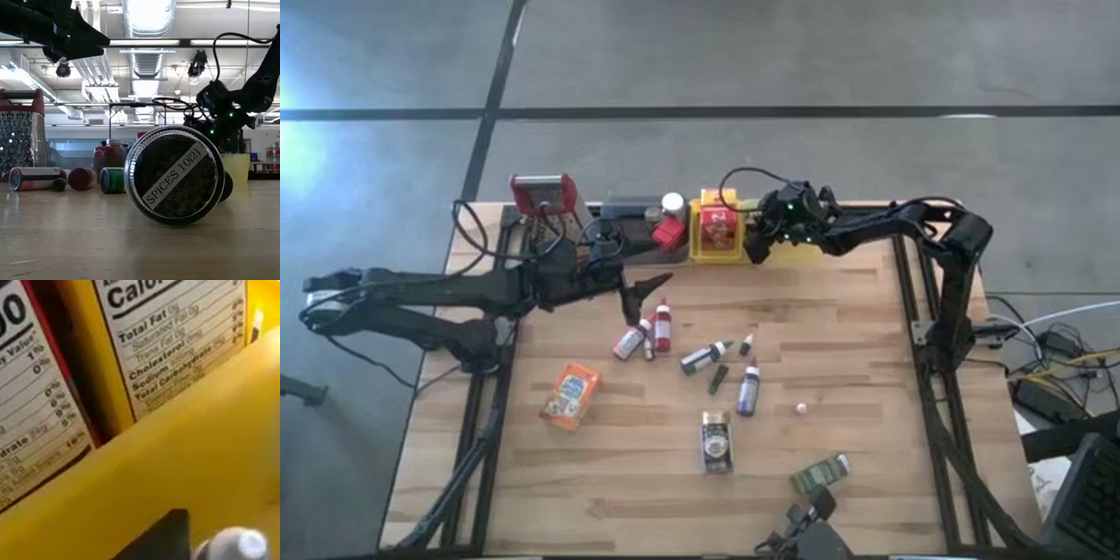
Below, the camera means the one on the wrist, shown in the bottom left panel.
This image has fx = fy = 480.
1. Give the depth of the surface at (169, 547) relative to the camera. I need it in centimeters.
Looks like 8.3 centimeters.
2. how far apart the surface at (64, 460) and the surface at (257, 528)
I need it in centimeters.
Around 6.3 centimeters.
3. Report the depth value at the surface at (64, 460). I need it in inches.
Estimated at 4.2 inches.
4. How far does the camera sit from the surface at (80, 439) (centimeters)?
I'd say 10.6 centimeters.
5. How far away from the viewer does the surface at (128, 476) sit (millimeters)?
It's about 96 millimeters away.
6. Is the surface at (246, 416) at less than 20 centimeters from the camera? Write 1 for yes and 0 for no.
1
